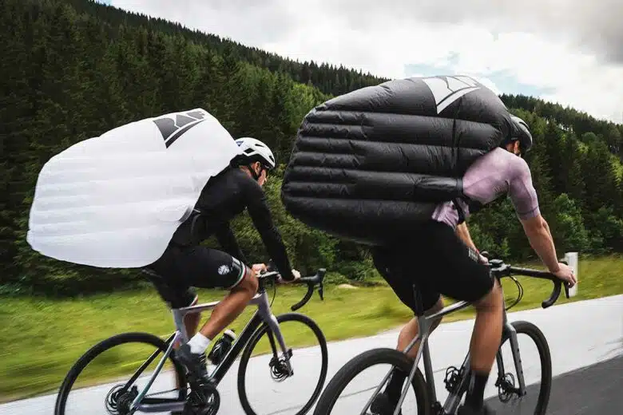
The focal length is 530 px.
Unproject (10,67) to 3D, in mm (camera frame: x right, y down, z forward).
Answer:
(-4255, -1984, 7445)

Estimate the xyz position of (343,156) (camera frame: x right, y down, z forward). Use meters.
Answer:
(0.11, -0.17, 1.76)

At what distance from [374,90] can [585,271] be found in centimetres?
713

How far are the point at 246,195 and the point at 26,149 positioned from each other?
5.22 meters

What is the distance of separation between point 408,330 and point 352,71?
3.60m

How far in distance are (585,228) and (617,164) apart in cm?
353

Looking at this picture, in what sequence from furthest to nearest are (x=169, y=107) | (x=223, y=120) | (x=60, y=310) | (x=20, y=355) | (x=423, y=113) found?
(x=223, y=120)
(x=169, y=107)
(x=60, y=310)
(x=20, y=355)
(x=423, y=113)

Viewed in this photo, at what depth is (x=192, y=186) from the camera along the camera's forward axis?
2271 millimetres

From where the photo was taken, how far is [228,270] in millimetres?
2193

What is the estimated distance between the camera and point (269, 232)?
225 cm

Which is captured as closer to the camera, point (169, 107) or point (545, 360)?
point (545, 360)

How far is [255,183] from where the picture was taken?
2240 mm

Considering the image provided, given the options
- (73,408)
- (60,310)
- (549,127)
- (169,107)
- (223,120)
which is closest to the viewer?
(73,408)

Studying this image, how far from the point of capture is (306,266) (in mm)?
9477

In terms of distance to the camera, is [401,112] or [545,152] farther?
[545,152]

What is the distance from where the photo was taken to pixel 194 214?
7.34 ft

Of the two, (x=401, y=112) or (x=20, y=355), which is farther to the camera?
(x=20, y=355)

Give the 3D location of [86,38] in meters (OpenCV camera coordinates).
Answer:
(-3.85, -2.89, 9.02)

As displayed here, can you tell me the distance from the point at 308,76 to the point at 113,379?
5.21 metres

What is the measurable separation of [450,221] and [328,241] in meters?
6.67

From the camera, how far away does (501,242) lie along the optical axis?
9.81m

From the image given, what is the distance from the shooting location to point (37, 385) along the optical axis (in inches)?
114

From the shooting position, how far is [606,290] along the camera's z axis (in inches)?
264
